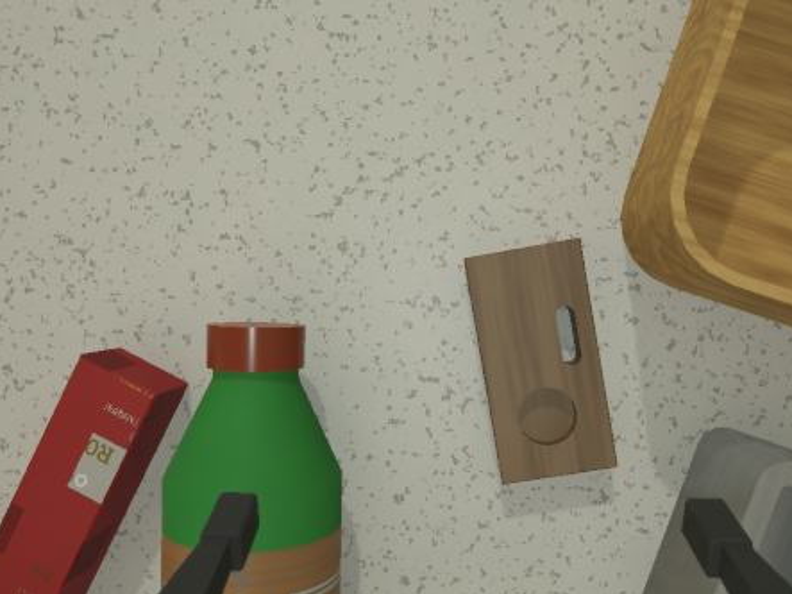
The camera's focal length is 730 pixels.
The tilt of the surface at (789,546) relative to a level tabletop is 0 deg.
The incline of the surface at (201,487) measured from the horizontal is 30 deg.
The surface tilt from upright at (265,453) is 56 deg.
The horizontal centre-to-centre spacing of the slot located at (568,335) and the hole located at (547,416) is 2.7cm.
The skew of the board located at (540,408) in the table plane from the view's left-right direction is 80 deg.
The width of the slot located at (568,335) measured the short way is 0.6cm.
